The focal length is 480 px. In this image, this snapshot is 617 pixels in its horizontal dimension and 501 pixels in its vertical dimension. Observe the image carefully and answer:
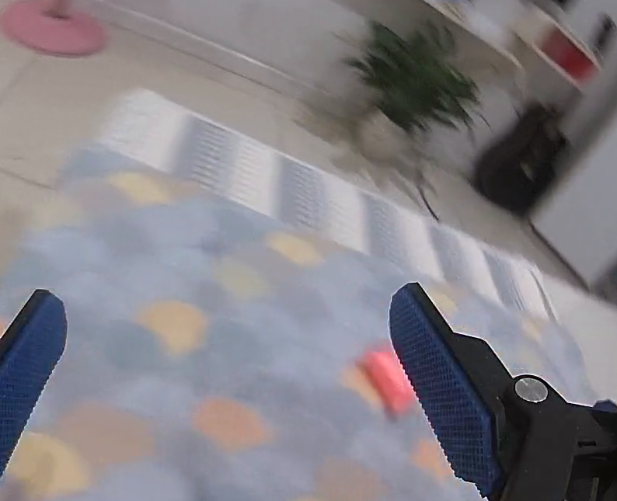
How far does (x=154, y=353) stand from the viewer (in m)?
0.320

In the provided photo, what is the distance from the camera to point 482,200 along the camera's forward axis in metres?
2.089

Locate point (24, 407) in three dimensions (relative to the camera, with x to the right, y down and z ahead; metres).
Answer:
(-0.056, 0.035, 0.083)

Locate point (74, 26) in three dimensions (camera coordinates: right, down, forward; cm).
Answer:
(-73.0, -69.7, 125.9)

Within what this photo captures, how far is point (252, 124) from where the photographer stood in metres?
1.470

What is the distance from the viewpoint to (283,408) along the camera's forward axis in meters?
0.351

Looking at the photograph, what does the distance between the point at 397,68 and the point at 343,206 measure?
1078 mm

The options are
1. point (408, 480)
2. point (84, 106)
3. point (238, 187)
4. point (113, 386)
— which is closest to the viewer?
point (113, 386)

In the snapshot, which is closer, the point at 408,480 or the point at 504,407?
the point at 504,407

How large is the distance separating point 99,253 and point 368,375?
0.255 meters

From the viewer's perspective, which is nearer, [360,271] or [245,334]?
[245,334]

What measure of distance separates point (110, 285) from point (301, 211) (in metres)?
0.265

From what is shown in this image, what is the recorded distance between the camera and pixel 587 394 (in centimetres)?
60.7

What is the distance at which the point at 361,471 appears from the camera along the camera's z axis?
0.350 meters

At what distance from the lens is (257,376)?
35.9cm

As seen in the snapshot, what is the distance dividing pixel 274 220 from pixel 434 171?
1667mm

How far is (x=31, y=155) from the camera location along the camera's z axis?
884mm

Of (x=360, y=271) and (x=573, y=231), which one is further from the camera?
(x=573, y=231)

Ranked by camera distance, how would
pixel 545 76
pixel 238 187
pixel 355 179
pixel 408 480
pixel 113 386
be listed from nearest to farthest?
pixel 113 386 < pixel 408 480 < pixel 238 187 < pixel 355 179 < pixel 545 76

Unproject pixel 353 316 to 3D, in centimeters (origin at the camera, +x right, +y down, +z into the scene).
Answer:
(4.5, 6.5, 46.7)

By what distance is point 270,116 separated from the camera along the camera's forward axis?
1.568m

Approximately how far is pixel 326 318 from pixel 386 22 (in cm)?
148.7

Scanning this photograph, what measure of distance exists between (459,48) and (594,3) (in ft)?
2.418
